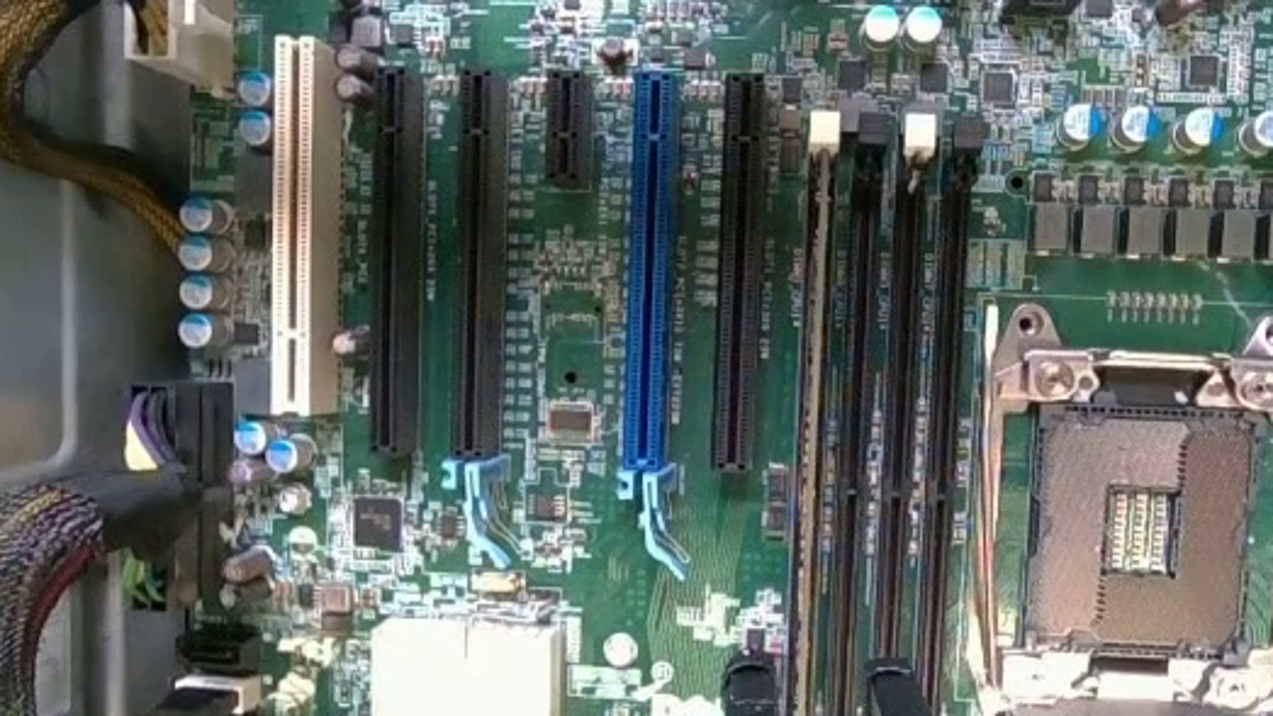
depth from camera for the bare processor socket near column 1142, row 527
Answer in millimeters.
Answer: 223 mm.
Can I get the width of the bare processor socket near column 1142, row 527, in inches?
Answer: Around 1.9 in, I'd say.
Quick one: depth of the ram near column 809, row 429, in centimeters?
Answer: About 22.4 cm.
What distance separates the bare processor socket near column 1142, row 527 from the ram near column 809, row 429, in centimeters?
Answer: 8.1 cm or so.
